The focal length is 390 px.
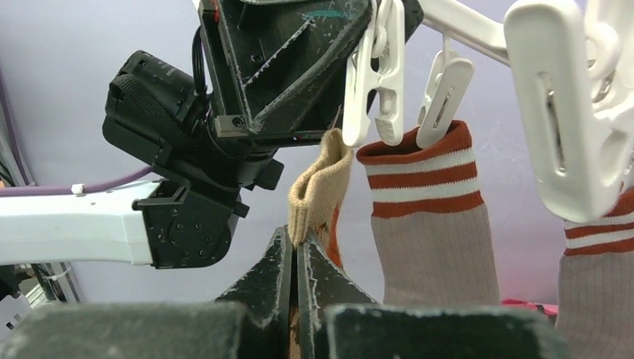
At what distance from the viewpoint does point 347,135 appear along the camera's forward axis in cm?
15.7

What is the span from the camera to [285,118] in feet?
0.60

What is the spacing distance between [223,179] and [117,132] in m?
0.08

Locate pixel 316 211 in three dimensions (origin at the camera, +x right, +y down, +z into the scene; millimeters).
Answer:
(0, 12, 136)

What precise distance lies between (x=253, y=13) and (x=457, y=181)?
145 mm

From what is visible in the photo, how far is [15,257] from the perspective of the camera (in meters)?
0.30

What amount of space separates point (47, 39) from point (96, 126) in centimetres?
14.2

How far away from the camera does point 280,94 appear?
0.17m

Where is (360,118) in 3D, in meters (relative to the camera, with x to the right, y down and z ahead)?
(0.017, -0.024, 0.156)

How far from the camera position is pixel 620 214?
11.29 inches

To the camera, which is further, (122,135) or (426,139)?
(122,135)

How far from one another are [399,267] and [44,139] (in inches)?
25.42

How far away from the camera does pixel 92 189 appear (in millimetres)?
312

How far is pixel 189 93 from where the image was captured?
0.886 ft

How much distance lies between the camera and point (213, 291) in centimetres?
71.8

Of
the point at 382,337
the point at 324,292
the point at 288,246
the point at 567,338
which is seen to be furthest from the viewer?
the point at 567,338

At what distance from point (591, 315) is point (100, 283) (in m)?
0.77

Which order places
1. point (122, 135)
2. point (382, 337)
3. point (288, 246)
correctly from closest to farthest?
point (382, 337)
point (288, 246)
point (122, 135)

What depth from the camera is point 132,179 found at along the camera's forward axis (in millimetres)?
325

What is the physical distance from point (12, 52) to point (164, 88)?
0.49 m

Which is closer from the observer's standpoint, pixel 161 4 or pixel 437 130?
pixel 437 130

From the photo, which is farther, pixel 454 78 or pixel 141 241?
pixel 141 241

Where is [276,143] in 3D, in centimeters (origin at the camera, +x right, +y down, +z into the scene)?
(-2.3, -2.0, 21.0)
